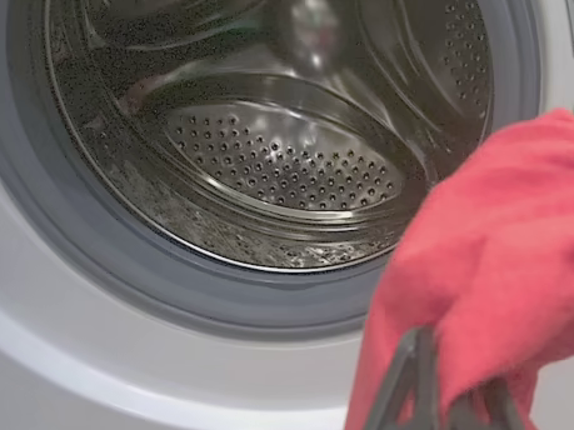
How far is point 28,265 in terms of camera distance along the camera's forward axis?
447mm

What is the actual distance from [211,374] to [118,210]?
0.133 m

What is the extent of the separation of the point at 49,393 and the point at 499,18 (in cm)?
39.0

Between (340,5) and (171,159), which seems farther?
(171,159)

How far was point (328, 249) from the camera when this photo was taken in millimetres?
440

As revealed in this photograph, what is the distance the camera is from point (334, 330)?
1.472 ft

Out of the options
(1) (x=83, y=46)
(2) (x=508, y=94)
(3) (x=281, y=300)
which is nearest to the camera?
(2) (x=508, y=94)

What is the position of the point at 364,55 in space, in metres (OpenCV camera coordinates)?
(0.045, -0.092, 0.369)

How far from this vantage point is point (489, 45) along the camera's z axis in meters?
0.342

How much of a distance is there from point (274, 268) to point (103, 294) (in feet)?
0.364

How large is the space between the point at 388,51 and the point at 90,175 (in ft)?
0.675

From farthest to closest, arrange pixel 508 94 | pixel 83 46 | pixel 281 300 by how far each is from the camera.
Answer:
pixel 281 300
pixel 83 46
pixel 508 94

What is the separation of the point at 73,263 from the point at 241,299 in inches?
4.18

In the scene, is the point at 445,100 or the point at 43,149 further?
the point at 43,149

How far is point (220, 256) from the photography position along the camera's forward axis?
46.4 centimetres

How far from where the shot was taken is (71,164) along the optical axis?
0.438 metres

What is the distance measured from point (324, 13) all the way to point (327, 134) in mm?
73

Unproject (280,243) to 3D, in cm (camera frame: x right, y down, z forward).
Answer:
(-0.4, 2.0, 44.5)

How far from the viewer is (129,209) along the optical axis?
450 mm

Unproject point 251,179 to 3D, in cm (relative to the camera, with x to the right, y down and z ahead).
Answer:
(-2.1, -2.3, 42.5)

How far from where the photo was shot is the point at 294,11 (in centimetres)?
36.6

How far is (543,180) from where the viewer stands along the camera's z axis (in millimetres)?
98

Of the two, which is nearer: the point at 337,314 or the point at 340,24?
the point at 340,24
